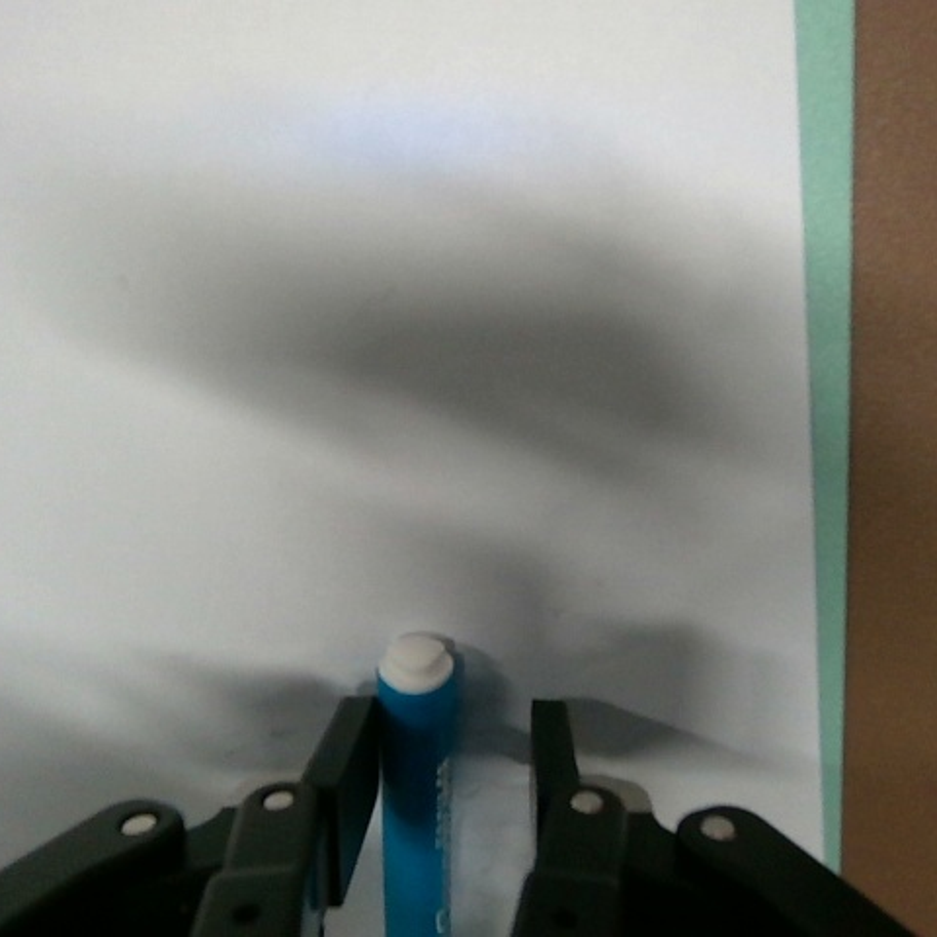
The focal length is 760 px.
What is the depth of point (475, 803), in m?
0.173
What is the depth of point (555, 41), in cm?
12.7
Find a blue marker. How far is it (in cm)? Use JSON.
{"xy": [414, 779], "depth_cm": 15.3}
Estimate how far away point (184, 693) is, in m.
0.168
